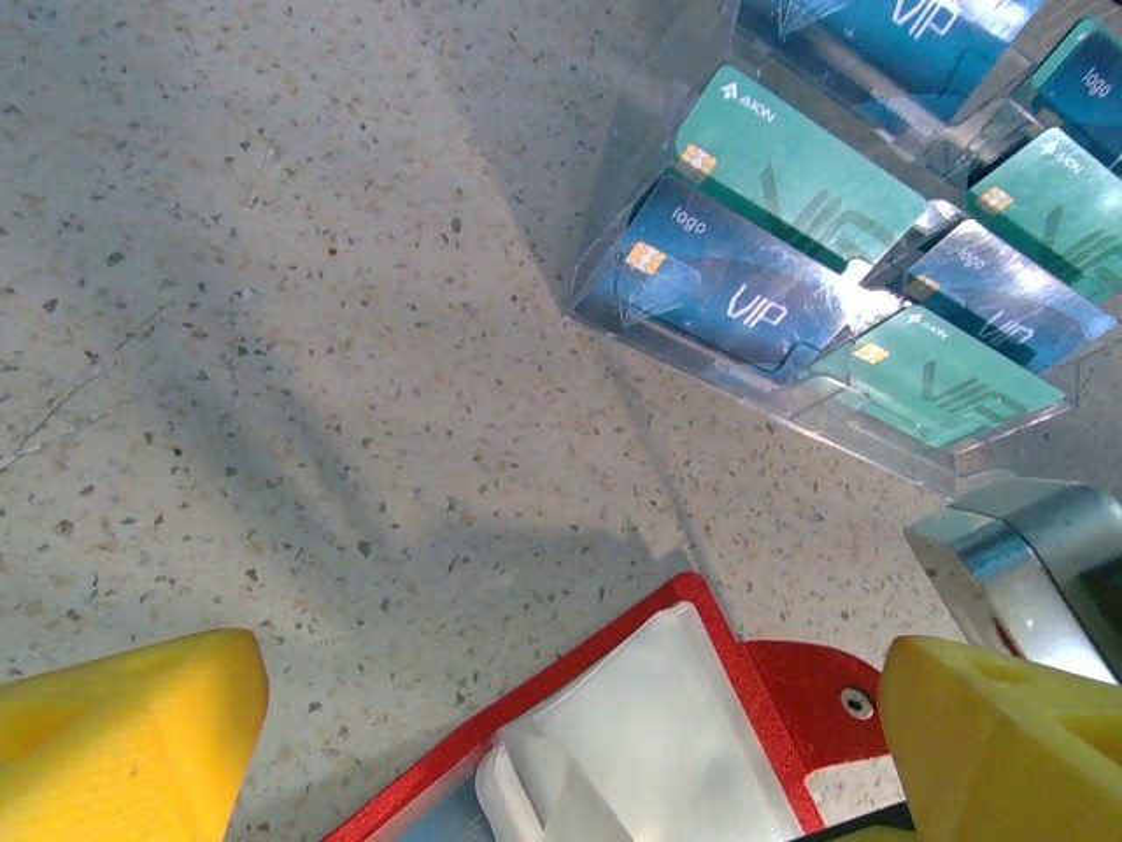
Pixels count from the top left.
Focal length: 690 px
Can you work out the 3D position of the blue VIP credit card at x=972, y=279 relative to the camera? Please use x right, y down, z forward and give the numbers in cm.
14.4, -4.9, 23.7
